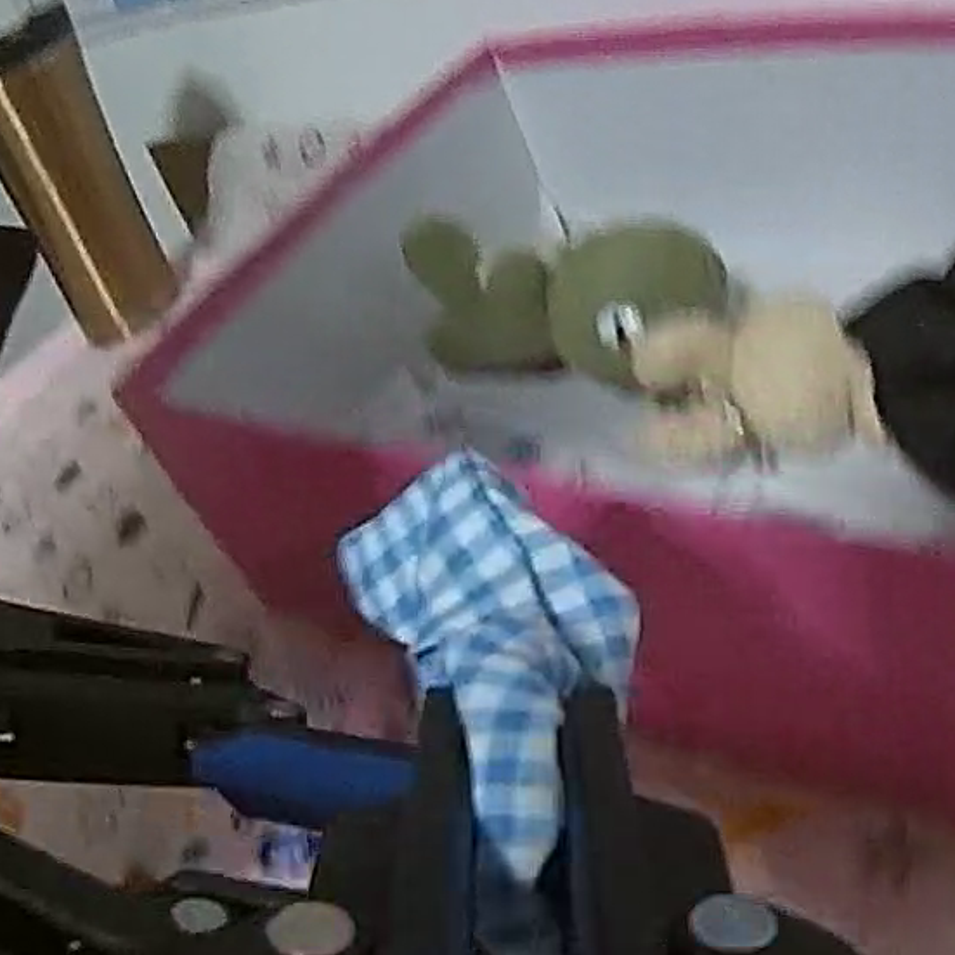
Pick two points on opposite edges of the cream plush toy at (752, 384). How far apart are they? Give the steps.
Physical size ≈ 4.7 cm
Endpoints: (739, 316), (767, 457)
Apparent size = √((767 - 739)² + (457 - 316)²) = 144 px
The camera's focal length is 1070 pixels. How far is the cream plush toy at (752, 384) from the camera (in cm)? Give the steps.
Distance = focal length · physical size / apparent size = 1070 · 4.7 / 144 = 34.9 cm
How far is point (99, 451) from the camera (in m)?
0.51
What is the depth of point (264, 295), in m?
0.37
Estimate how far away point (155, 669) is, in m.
0.18
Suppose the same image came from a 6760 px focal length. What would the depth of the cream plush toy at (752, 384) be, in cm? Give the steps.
Distance = focal length · physical size / apparent size = 6760 · 4.7 / 144 = 220.6 cm
